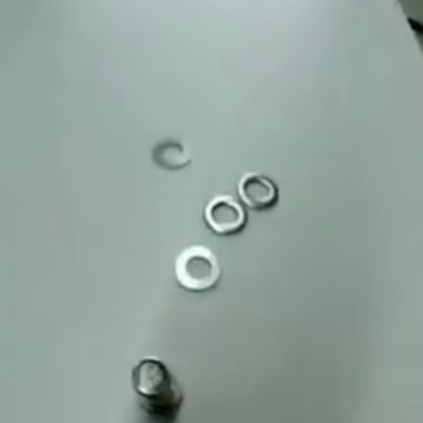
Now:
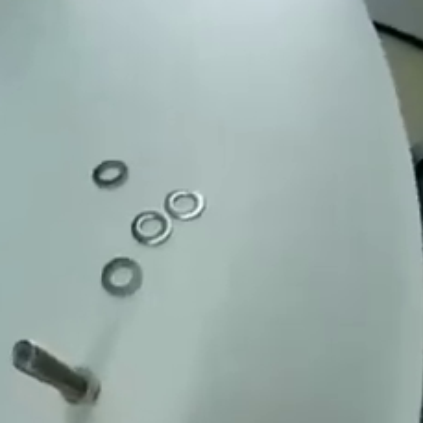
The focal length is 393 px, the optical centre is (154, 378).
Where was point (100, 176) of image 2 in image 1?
[160, 156]
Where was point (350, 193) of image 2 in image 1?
[411, 188]
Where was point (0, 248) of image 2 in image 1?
[48, 235]
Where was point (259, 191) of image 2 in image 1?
[329, 181]
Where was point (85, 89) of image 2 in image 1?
[124, 60]
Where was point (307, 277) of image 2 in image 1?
[383, 275]
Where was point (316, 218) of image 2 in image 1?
[385, 213]
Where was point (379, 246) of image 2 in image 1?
out of view
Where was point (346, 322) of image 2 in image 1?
[419, 320]
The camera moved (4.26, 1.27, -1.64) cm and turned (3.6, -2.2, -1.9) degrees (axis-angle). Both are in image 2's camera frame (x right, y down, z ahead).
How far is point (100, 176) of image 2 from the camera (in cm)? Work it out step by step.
Match in image 1: (160, 156)
Lens distortion: too large to triangulate
Depth: about 19.6 cm
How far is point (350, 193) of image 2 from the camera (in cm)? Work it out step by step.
Match in image 1: (411, 188)
Lens distortion: too large to triangulate
Depth: about 17.8 cm
